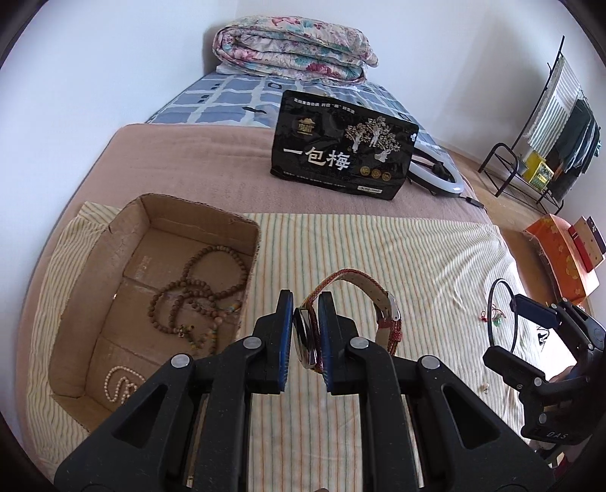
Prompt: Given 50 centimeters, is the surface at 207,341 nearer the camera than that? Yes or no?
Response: Yes

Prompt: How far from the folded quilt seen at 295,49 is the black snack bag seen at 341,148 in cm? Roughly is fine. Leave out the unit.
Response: 80

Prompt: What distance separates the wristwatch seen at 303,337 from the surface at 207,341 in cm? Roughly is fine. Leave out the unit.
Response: 15

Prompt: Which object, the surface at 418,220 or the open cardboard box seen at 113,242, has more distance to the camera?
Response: surface at 418,220

